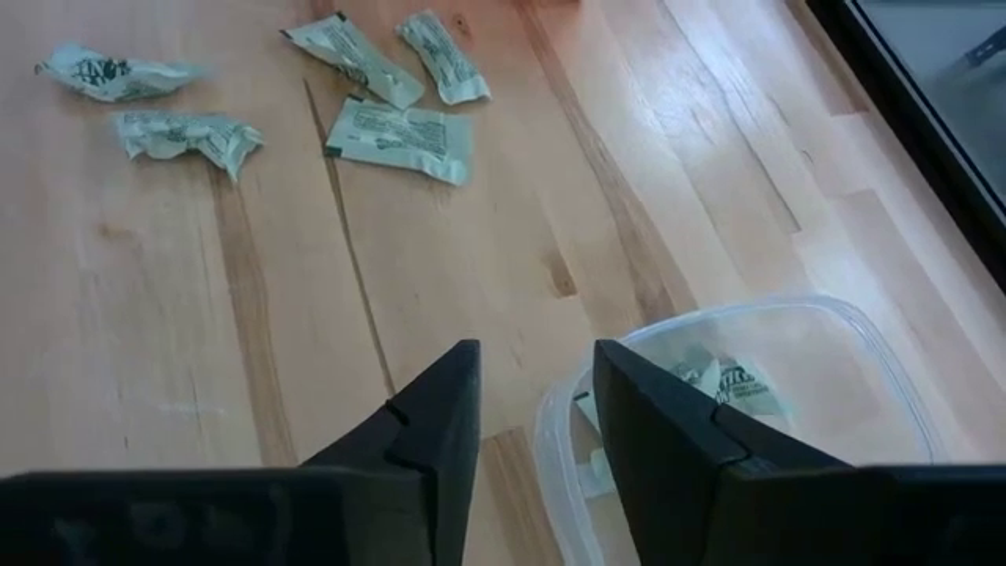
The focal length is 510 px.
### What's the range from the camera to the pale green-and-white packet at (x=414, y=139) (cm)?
The depth is 22 centimetres.

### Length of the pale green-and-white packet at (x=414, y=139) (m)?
It comes to about 0.06 metres.

